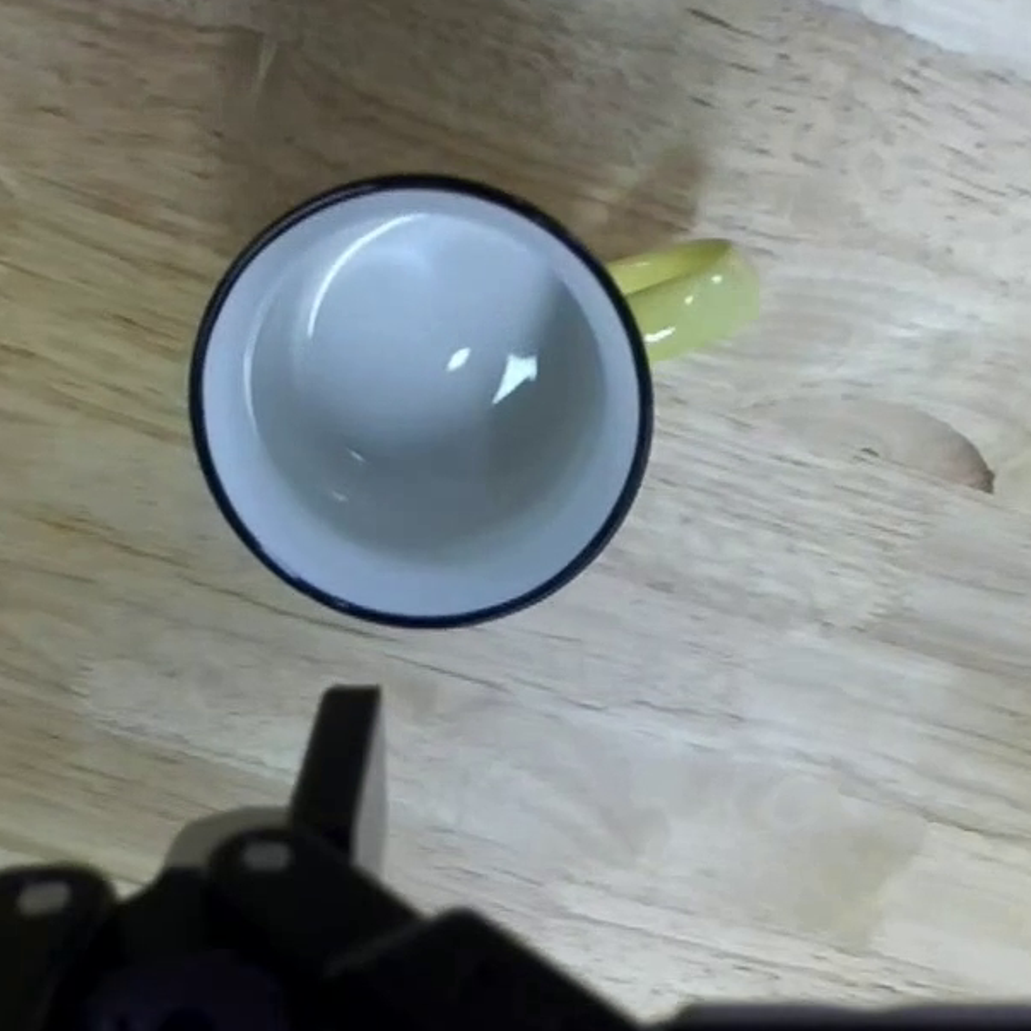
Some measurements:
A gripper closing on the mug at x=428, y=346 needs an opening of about 3.7 inches.
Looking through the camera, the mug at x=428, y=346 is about 13.3 inches away.
